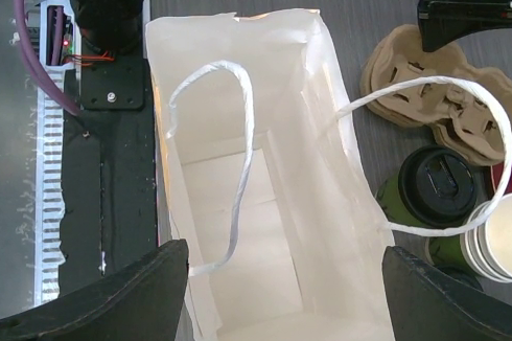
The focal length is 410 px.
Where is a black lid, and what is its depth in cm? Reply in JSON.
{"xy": [437, 183], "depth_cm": 42.4}
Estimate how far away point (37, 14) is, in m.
0.49
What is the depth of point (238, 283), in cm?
47.8
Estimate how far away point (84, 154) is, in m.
0.47
